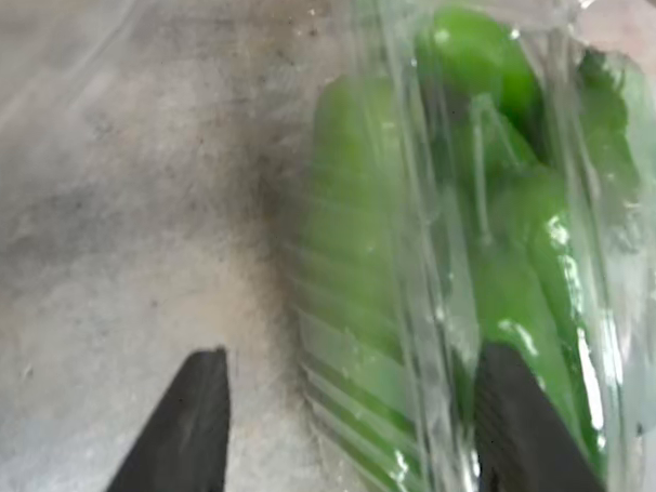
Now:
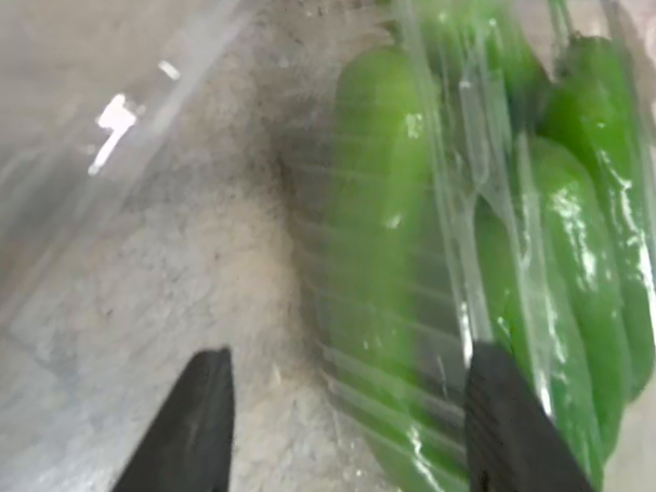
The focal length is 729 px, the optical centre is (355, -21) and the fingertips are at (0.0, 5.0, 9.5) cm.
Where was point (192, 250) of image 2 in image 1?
[125, 299]
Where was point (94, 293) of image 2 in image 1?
[13, 352]
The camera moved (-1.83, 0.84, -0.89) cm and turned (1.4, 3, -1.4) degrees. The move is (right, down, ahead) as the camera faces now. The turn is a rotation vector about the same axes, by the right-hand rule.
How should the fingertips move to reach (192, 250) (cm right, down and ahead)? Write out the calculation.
In image 1: (125, 299)
Lens distortion: small
Corrected for the turn = (125, 299) rotated by (-1.4, -3, 1.4) degrees = (71, 320)
Shift in x = 71 − 192 = -121 px
Pixels from centre = 71 − 355 = -284 px
Depth = (focal length × move right − pixels from centre × move ahead) / shift = (729 × (-1.83) − (-284) × (-0.89)) / (-121) = (-1334.07 − 252.76) / (-121) = -1586.83 / (-121) = 13.1 cm
Right of the camera ≈ -2.9 cm
Down from the camera ≈ 4.6 cm
From the fingertips = (right, down, depth) − fingertips = (-2.9, 4.6, 13.1) − (0.0, 5.0, 9.5) = (-2.9, -0.4, 3.6) cm
Is that point where the fingertips would close? no
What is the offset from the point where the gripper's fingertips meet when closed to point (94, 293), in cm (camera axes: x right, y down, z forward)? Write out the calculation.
In image 1: (13, 352)
Lens distortion: small
Corrected for the turn = (13, 352) rotated by (-1.4, -3, 1.4) degrees = (-49, 376)
Shift in x = -49 − 94 = -143 px
Pixels from centre = -49 − 355 = -404 px
Depth = (focal length × move right − pixels from centre × move ahead) / shift = (729 × (-1.83) − (-404) × (-0.89)) / (-143) = (-1334.07 − 359.56) / (-143) = -1693.63 / (-143) = 11.8 cm
Right of the camera ≈ -4.2 cm
Down from the camera ≈ 4.8 cm
From the fingertips = (right, down, depth) − fingertips = (-4.2, 4.8, 11.8) − (0.0, 5.0, 9.5) = (-4.2, -0.2, 2.3) cm
Is that point where the fingertips would close? no
